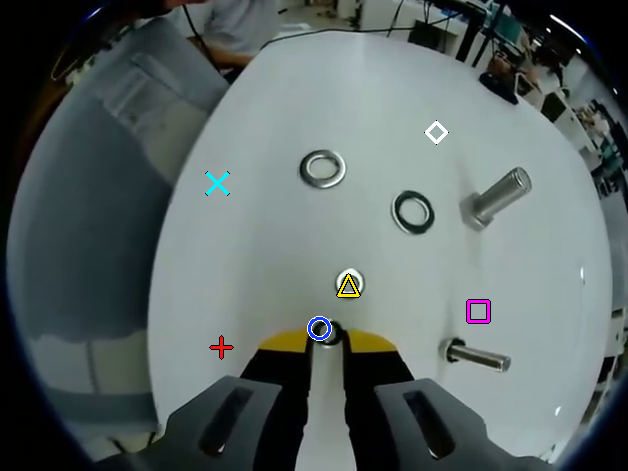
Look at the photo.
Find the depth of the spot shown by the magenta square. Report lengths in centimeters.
12.0
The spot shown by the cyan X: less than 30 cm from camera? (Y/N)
Y
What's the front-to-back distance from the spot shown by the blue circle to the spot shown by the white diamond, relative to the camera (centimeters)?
4.5
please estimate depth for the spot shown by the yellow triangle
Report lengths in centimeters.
12.9
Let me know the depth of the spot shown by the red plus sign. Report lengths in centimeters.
11.8
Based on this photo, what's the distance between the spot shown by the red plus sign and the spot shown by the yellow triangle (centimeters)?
9.8
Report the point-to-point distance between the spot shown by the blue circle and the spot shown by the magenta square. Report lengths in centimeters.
12.2
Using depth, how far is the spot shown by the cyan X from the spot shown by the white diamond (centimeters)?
21.1
